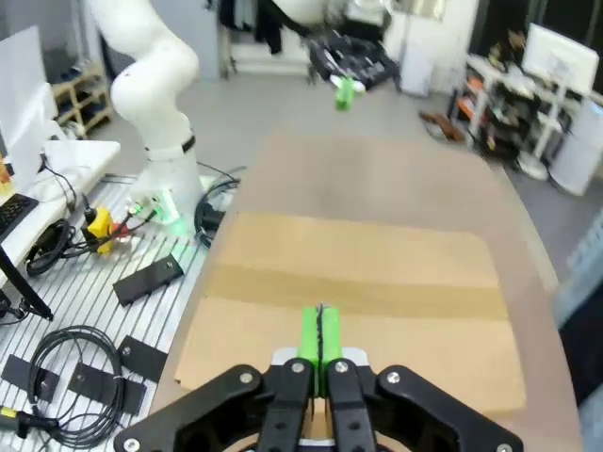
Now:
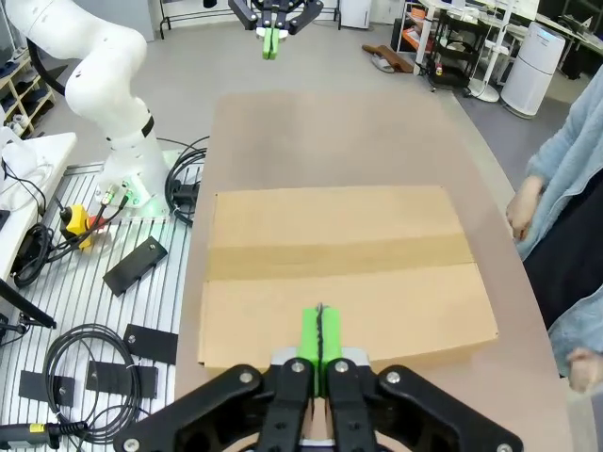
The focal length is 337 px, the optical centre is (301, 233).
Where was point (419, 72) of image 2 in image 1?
[471, 143]
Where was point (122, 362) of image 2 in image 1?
[112, 371]
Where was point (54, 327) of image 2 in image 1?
[50, 319]
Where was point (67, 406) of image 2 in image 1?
[45, 401]
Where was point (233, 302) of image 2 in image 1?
[228, 323]
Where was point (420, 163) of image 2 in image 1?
[462, 218]
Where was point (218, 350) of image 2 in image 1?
[201, 368]
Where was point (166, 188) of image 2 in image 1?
[196, 210]
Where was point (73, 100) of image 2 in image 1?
[116, 98]
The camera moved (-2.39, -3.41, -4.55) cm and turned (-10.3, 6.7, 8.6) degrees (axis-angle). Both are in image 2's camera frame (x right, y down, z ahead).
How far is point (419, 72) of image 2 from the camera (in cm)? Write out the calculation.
Same point in image 1: (471, 143)
Lens distortion: too large to triangulate
Estimated depth ≈ 275.4 cm
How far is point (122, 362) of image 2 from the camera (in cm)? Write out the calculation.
Same point in image 1: (112, 371)
Lens distortion: too large to triangulate
Estimated depth ≈ 54.6 cm
